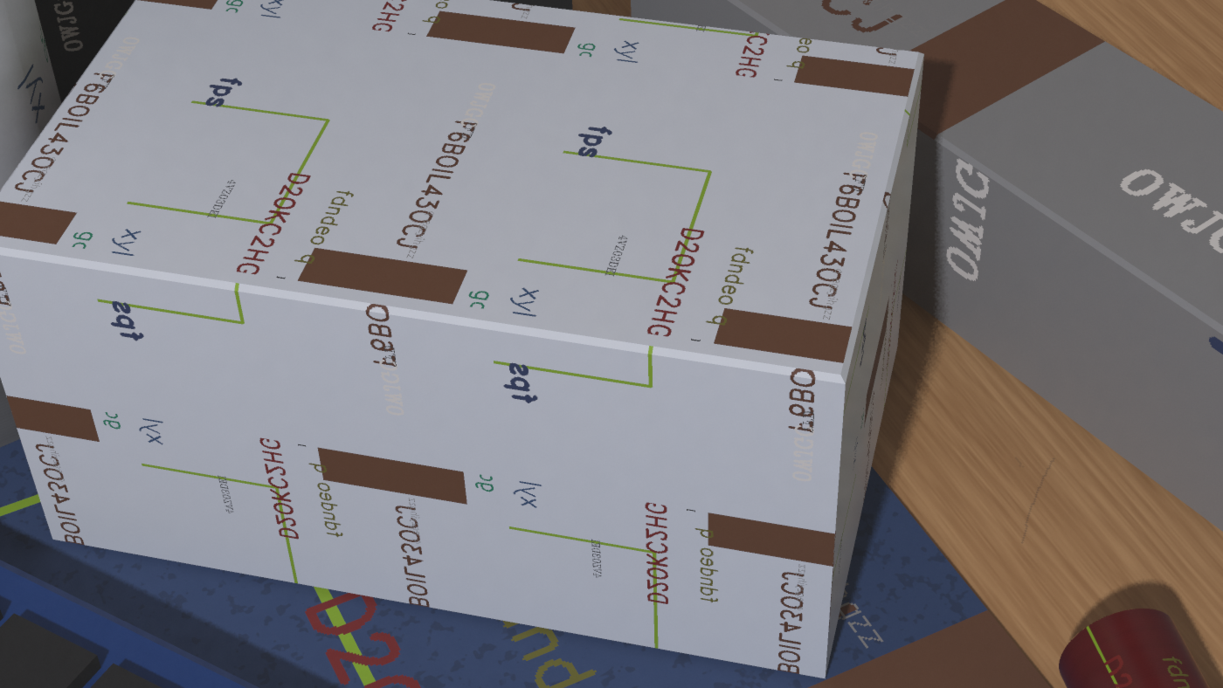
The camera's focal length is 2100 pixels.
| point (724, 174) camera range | 30.5 centimetres |
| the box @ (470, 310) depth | 28.6 centimetres |
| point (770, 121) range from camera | 31.4 centimetres |
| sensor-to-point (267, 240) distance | 29.8 centimetres |
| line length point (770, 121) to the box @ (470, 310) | 5.9 centimetres |
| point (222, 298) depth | 29.3 centimetres |
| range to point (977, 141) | 35.2 centimetres |
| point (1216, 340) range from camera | 32.0 centimetres |
